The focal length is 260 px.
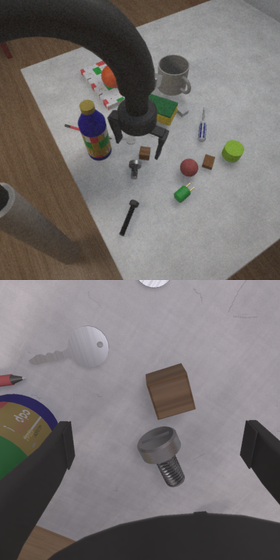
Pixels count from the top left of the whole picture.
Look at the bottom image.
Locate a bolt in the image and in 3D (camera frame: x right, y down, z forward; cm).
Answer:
(161, 451), at (1.5, 2.1, 17.7)

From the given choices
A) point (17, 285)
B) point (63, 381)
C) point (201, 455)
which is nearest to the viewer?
point (17, 285)

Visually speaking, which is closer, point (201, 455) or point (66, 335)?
point (66, 335)

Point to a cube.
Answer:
(170,391)

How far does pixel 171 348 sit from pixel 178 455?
0.086 meters

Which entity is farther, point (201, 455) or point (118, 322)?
point (201, 455)

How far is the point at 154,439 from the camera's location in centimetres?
18.7

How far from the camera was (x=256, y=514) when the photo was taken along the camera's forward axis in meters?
0.244

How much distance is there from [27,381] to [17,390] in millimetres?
11

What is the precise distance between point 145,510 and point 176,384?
133 mm

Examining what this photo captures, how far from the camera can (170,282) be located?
15.9 cm

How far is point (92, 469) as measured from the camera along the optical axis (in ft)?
0.721

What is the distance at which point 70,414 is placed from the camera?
0.198 m

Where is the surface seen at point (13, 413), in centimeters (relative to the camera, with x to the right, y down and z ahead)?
(-7.9, -0.4, 16.5)

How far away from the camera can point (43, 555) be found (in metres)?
1.213

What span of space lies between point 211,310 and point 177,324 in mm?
23

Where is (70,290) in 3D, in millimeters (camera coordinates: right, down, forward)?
(-42, -79, 161)

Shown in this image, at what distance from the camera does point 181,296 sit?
163 millimetres

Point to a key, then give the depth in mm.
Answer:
[80,348], 173 mm

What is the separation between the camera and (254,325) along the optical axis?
0.560 ft
